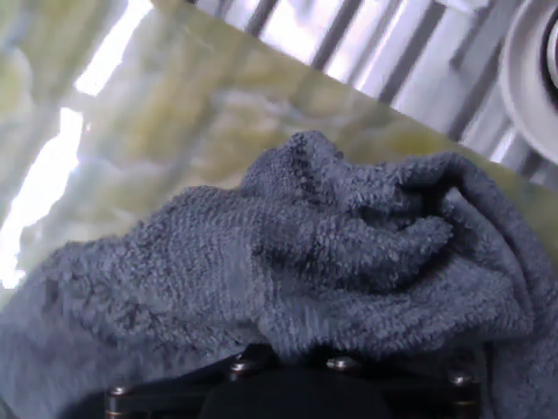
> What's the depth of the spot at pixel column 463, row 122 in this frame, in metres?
0.264 m
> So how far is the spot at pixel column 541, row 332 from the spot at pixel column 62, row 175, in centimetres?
25.0 cm
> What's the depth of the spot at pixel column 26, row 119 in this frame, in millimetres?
301 mm
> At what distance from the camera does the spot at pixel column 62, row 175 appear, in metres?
0.297 m
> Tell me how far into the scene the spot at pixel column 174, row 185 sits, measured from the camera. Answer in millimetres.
287 mm
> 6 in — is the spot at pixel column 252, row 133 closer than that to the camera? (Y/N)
N
